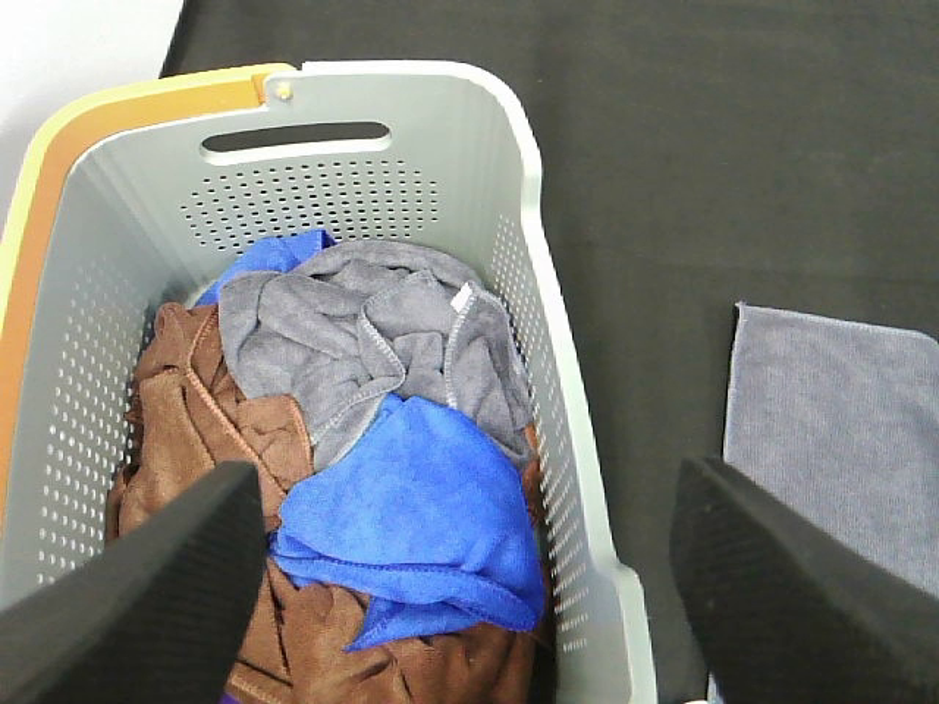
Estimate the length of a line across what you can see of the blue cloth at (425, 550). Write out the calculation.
Physical size ≈ 13.5 cm
Edge pixels: (338, 462), (499, 625)
Size in pixels = √((499 - 338)² + (625 - 462)²) = 229 px
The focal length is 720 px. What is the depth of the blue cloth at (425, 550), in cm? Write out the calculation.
Depth = focal length · physical size / size in pixels = 720 · 13.5 / 229 = 42.4 cm
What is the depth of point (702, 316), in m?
0.56
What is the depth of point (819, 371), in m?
0.54
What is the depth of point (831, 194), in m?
0.62
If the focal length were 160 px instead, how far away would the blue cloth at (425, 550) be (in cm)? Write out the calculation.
Depth = focal length · physical size / size in pixels = 160 · 13.5 / 229 = 9.4 cm
